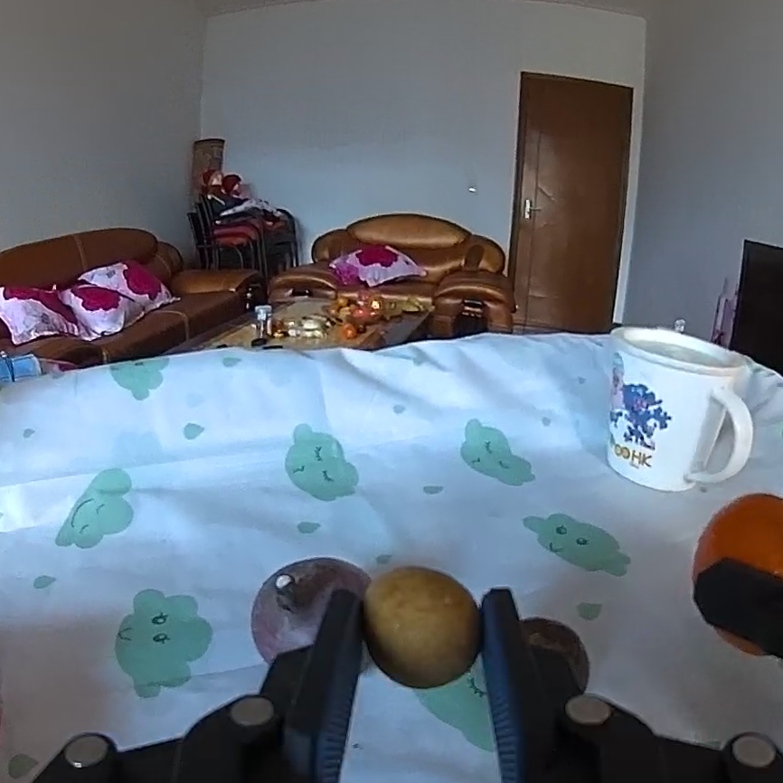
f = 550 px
A grasp on the small tan-yellow fruit at (423, 629) requires a jaw opening of about 23 mm.
Relative to the camera, the small tan-yellow fruit at (423, 629) sits at a depth of 110 mm.
